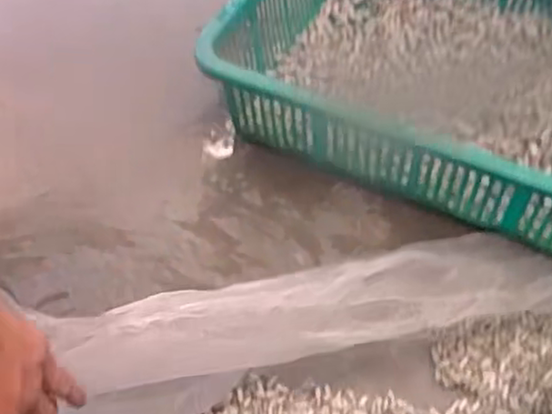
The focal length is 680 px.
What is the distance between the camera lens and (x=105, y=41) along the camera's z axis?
0.847 m

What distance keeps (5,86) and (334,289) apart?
51.4 cm

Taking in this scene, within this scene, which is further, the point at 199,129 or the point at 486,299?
the point at 199,129

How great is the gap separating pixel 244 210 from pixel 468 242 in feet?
0.734

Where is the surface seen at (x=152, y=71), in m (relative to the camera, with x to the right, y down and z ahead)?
(-0.146, -0.160, 0.812)

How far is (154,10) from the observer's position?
877 millimetres

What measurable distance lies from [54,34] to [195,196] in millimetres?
316

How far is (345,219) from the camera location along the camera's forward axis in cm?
69.3

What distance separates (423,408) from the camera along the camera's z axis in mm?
557

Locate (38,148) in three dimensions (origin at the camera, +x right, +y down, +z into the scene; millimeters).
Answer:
(-259, -63, 752)

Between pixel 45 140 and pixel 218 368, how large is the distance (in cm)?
41.7

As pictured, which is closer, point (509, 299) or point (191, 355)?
point (191, 355)

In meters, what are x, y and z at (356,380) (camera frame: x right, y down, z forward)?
(0.069, 0.149, 0.577)

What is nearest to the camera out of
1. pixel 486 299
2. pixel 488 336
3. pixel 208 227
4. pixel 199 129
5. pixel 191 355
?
pixel 191 355

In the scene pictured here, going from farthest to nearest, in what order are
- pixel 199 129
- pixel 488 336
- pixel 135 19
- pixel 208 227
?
1. pixel 135 19
2. pixel 199 129
3. pixel 208 227
4. pixel 488 336

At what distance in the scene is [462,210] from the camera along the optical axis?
66.1 centimetres

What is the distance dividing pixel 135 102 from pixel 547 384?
52.8 cm

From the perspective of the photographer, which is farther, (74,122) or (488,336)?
(74,122)

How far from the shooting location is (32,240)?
66.7 centimetres

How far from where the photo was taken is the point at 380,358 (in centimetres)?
58.4

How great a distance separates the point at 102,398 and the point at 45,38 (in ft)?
1.633

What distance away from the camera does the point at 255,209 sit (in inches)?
27.43

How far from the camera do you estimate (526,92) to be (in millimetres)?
747
